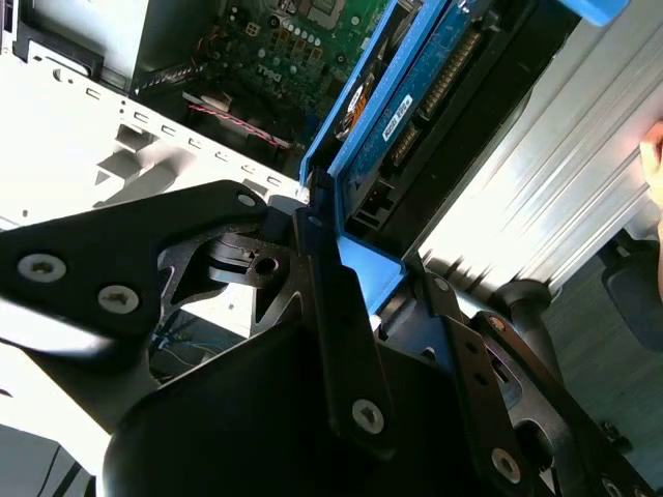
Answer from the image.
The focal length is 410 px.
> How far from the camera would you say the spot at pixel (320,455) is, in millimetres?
63
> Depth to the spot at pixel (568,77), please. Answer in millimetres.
418
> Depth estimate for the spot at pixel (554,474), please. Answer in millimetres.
92
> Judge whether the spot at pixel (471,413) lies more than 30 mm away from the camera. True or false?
true
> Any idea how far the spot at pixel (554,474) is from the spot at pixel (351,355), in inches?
2.3
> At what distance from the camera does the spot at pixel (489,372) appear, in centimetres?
9.2
